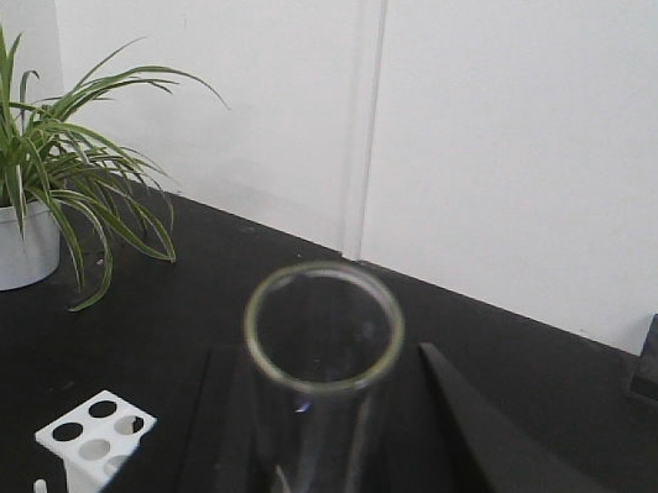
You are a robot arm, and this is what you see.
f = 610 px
1. Do you think the green plant near <3, 160> or the surface at <374, 147> is closer to the camera? Format: JSON
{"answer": "green plant near <3, 160>"}
2. how far away is the green plant near <3, 160> from the surface at <374, 147>
Answer in cm. Format: JSON
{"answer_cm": 50.2}
3. What's the distance from my viewpoint to the surface at <213, 168> in cm? Format: JSON
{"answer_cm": 111.2}
4. Is the surface at <461, 64> less than 40 centimetres away from where the picture was taken? Format: JSON
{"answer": false}
5. Between the surface at <213, 168> and the surface at <316, 413>, how far is it in cm? Format: JSON
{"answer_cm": 106.5}
6. Compare the depth of the surface at <323, 45> and the surface at <69, 64>. Which is farther? Format: JSON
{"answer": "surface at <69, 64>"}
7. Estimate depth: the surface at <316, 413>. Answer in cm. Format: JSON
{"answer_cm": 8.1}
